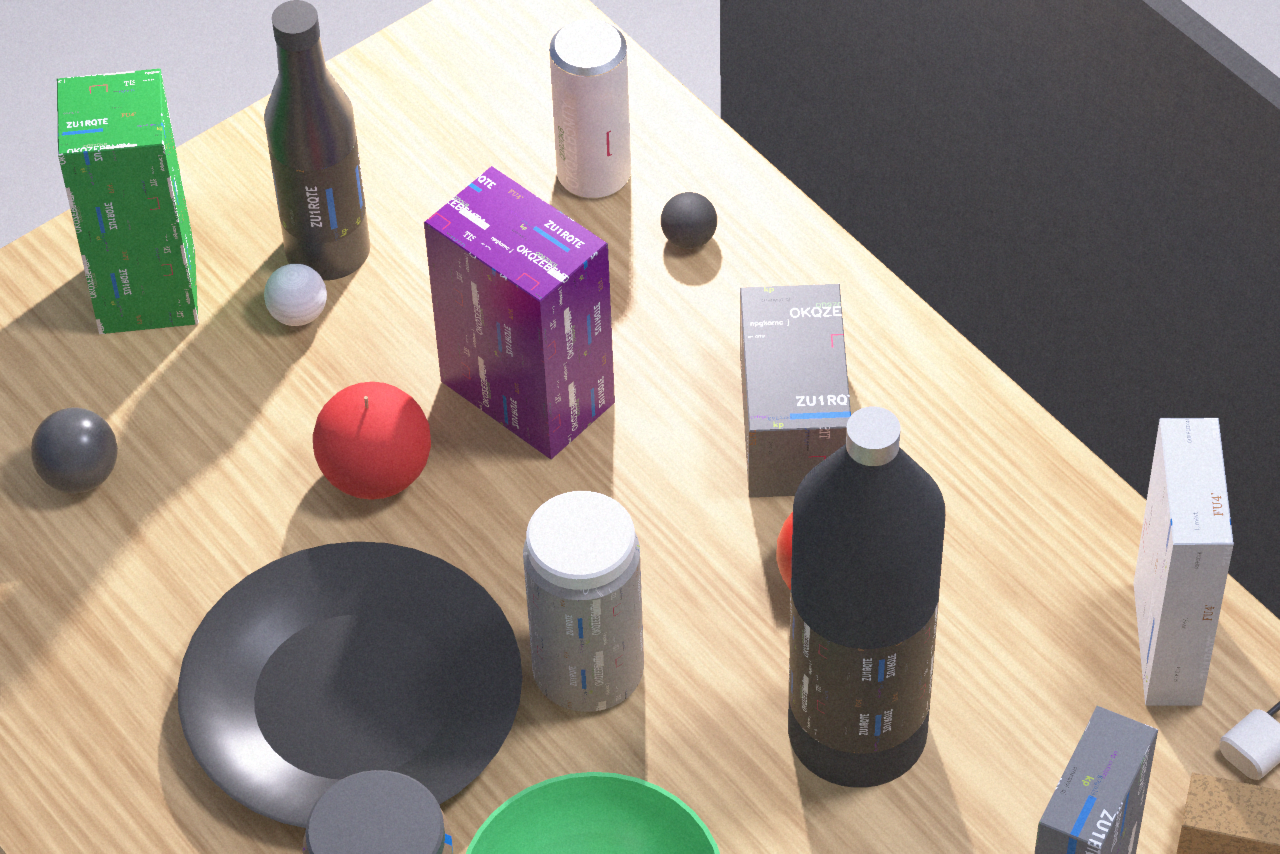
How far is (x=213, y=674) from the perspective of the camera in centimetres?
220.1

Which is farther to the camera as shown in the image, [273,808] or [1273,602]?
[1273,602]

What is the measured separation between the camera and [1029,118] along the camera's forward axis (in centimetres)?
254.2

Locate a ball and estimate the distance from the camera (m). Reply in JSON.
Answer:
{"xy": [295, 294], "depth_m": 2.358}

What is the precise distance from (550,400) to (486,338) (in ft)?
0.19

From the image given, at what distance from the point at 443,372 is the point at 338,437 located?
122 mm

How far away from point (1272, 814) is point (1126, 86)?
571mm

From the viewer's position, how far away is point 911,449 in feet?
7.59

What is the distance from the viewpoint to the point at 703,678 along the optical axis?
7.242 ft

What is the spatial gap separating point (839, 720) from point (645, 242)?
46.6cm

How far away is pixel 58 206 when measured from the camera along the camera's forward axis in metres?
3.36

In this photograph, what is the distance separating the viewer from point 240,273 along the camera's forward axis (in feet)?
7.94

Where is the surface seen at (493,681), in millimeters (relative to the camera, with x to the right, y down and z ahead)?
(-93, 161, 2192)

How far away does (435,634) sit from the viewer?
2.23 meters

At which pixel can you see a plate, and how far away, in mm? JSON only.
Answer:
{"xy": [348, 677], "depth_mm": 2209}

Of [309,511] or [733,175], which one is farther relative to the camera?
[733,175]

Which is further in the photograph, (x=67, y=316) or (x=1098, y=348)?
(x=1098, y=348)

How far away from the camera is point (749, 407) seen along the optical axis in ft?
7.37

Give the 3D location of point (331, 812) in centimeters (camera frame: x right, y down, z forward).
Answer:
(-18.1, 22.6, 203.0)
